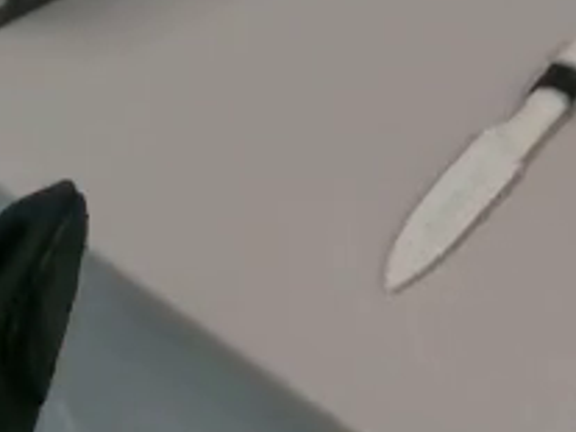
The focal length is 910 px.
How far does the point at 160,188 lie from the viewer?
412 mm

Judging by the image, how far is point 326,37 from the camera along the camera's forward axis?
0.46 m

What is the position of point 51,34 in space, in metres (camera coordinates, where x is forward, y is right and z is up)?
(0.468, -0.117, 0.090)

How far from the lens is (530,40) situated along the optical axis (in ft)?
1.50

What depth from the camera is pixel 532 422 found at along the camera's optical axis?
34.4cm

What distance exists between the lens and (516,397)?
350mm

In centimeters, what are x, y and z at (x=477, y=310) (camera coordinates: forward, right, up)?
(37.2, 7.9, -4.0)

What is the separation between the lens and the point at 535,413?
0.35 metres

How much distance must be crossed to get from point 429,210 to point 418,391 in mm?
82

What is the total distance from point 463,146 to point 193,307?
5.72 inches

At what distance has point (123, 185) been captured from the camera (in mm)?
414

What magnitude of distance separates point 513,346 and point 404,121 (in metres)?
0.12

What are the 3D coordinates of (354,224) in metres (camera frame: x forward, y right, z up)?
(0.397, 0.030, -0.004)

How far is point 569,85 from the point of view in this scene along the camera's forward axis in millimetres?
428

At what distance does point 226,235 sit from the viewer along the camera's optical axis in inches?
15.60

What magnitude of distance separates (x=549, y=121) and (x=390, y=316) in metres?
0.13

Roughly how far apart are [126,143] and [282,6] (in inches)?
4.51

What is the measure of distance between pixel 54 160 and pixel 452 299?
0.19 metres
